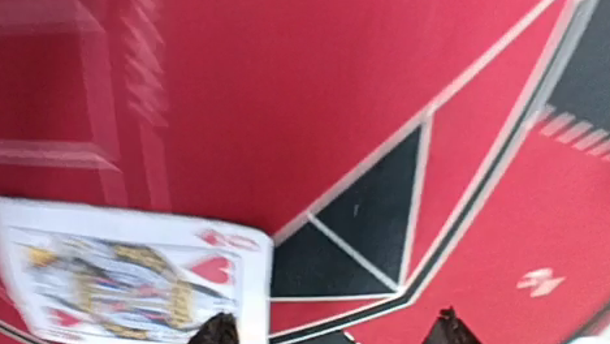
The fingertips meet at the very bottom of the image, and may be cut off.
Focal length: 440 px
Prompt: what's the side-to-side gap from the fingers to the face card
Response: Left by 0.071 m

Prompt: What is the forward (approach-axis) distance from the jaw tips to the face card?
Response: 0.019 m

